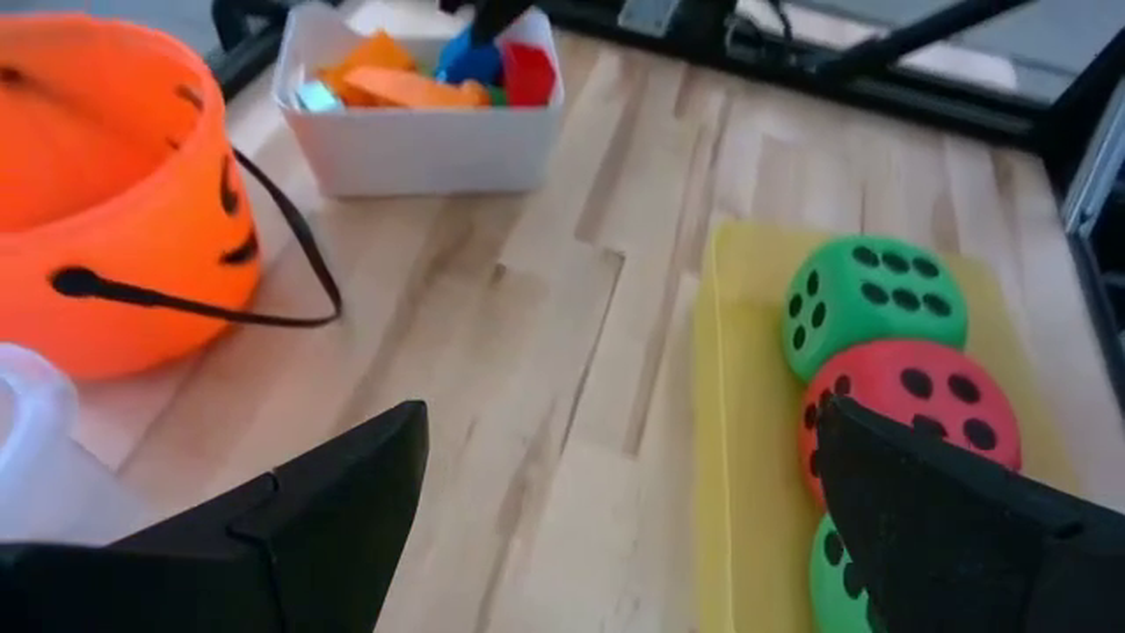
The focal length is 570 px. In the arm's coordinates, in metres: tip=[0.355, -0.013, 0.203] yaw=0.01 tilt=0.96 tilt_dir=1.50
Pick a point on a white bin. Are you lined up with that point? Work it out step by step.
White bin: at (422, 162)
Spot straight below the gripper: (543, 606)
Error right in the picture ~ -0.097 m
Error up in the picture ~ 0.287 m
Picture right, in the arm's axes = (cos(yaw), sin(yaw)) = (cos(0.01), sin(0.01)) = (1.000, 0.010)
Picture up, in the arm's axes = (-sin(yaw), cos(yaw)) = (-0.010, 1.000)
Move = error right * picture right + error up * picture up = -0.097 * (1.000, 0.010) + 0.287 * (-0.010, 1.000) = (-0.100, 0.286) m
New position = tip + move = (0.355, -0.013) + (-0.100, 0.286) = (0.255, 0.273) m
Length of the move = sqrt((-0.100)**2 + 0.286**2) = 0.303 m
Lined up (within 0.02 m)? 0.303 >= 0.02, so no
